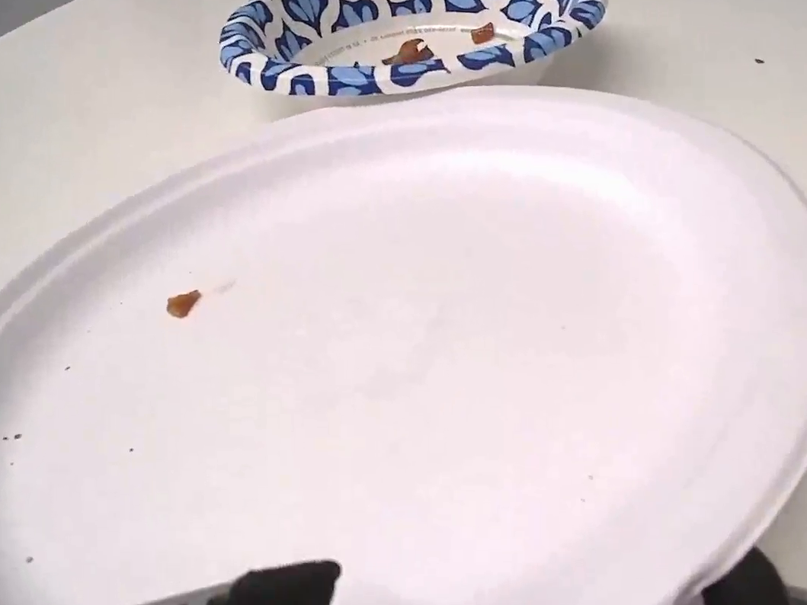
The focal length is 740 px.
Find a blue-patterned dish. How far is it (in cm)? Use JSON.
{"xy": [321, 33], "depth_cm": 38.8}
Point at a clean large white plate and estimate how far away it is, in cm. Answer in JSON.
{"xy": [511, 347], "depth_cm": 20.7}
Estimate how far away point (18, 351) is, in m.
0.218
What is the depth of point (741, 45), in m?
0.379
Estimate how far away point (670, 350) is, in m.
0.187
